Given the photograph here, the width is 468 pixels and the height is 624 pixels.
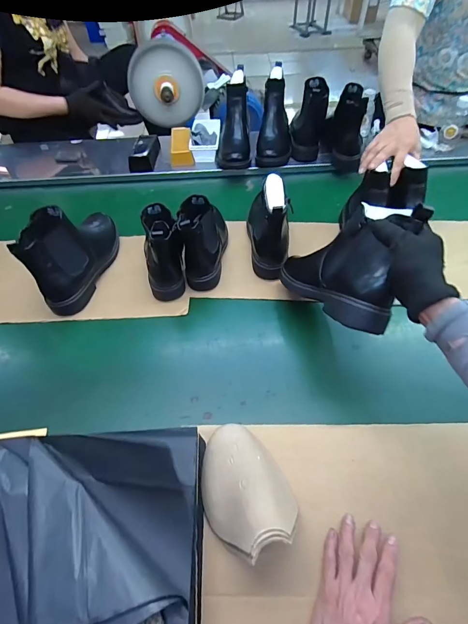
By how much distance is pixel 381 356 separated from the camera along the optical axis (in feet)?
1.87

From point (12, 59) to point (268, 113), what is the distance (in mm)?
806

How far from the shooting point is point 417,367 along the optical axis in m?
0.54

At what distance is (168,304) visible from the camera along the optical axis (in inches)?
26.58

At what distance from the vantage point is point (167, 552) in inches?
13.00

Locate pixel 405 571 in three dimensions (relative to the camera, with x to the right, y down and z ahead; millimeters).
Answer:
(207, 313, 393)

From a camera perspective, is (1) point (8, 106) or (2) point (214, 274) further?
(1) point (8, 106)

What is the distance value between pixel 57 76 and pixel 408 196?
3.937 feet

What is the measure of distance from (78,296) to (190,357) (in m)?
0.27

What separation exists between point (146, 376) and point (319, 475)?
0.33 metres

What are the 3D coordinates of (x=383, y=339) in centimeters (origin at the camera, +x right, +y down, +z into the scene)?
(26.0, 4.8, 56.8)

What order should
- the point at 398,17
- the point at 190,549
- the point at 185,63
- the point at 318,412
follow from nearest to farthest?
the point at 190,549
the point at 318,412
the point at 398,17
the point at 185,63

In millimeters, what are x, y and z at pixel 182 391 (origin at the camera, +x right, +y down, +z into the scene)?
(-88, 135, 555)

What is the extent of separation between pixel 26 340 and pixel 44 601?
1.528 feet

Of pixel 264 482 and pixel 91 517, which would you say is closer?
pixel 91 517

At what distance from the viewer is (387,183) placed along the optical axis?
66.5 centimetres

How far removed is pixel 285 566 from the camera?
39.3 cm

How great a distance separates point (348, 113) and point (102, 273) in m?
0.72

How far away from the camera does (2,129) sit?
122.8 cm

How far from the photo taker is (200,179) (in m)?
0.97

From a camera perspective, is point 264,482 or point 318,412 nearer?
point 264,482

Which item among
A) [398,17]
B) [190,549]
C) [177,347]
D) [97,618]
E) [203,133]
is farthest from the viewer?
[203,133]

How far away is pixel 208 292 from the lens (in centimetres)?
68.4
